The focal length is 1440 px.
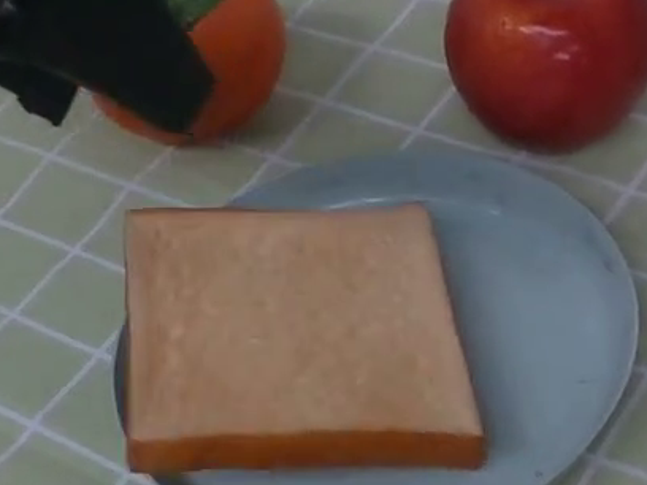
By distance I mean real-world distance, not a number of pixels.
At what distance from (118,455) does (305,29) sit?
242 millimetres

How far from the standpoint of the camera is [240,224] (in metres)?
0.54

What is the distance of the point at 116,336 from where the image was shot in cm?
56.0

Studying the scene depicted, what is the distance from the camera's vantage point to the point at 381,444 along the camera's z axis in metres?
0.47

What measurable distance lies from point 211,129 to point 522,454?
214 mm

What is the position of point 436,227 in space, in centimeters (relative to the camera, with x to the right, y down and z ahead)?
(4.3, -0.6, 55.5)

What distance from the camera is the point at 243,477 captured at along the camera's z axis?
1.611 feet

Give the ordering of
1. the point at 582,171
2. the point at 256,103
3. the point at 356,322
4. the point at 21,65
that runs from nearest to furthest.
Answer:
the point at 21,65 → the point at 356,322 → the point at 582,171 → the point at 256,103

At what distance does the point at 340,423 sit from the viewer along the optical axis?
0.47 meters

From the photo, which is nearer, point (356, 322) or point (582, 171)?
point (356, 322)

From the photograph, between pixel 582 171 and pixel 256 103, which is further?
pixel 256 103

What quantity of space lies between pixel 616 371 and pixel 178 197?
0.21 m

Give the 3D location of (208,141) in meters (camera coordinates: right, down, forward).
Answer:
(-0.050, -0.044, 0.631)

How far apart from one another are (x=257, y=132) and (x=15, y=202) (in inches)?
4.38

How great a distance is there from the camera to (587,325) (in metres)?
0.51

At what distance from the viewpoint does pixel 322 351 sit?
48.7 centimetres

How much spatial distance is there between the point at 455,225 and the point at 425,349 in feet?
0.28

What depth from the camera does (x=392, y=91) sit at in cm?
62.8

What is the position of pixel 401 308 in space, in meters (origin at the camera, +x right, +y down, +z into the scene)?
(0.027, 0.023, 0.497)

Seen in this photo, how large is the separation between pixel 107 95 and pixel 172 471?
135 millimetres

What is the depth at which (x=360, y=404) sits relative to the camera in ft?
1.54

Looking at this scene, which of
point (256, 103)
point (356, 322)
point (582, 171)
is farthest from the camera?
point (256, 103)
